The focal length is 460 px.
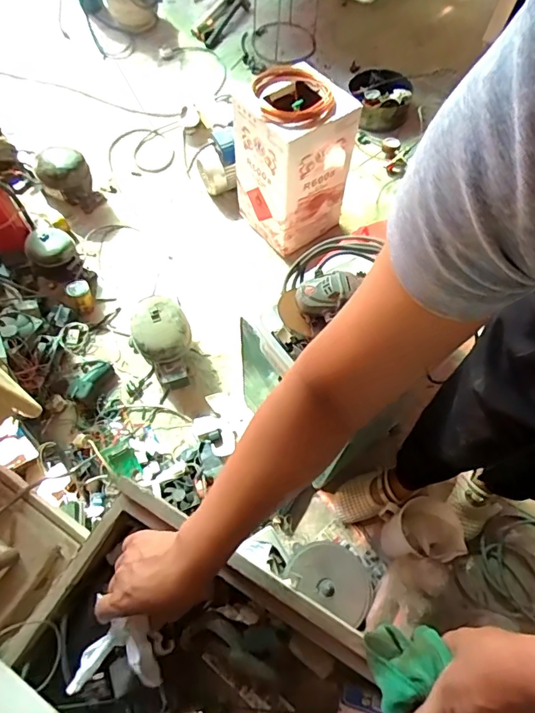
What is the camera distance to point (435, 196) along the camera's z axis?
20.8cm

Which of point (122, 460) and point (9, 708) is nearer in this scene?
point (9, 708)

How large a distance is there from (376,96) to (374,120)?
0.329 feet

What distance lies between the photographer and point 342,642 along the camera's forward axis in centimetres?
46.2

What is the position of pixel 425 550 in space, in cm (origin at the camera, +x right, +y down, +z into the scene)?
(33.6, 41.4, 98.2)

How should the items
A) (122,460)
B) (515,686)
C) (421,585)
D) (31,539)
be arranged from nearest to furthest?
(515,686) < (31,539) < (421,585) < (122,460)

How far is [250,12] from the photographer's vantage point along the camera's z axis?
194.0cm

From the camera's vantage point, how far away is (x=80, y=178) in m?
1.364

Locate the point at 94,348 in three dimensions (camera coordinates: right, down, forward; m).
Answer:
(-0.492, -0.024, 1.312)

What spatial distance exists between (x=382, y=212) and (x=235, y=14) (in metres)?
1.150

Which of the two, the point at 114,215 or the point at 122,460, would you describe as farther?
the point at 114,215

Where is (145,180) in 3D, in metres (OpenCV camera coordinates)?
(-0.416, -0.603, 1.573)

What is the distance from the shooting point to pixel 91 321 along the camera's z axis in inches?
52.55

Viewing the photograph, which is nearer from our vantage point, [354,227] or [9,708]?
[9,708]

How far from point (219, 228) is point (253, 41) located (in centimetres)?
99.7

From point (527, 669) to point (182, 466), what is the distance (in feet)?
2.846

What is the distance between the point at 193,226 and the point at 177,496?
89.4cm

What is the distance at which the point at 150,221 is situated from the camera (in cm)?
153.2

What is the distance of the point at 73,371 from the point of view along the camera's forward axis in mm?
1258

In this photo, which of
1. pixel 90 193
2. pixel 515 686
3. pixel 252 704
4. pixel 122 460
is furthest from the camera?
pixel 90 193

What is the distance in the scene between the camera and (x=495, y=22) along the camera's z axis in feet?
4.737

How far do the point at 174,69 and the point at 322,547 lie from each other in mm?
1738

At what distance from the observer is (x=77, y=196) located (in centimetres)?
142.0
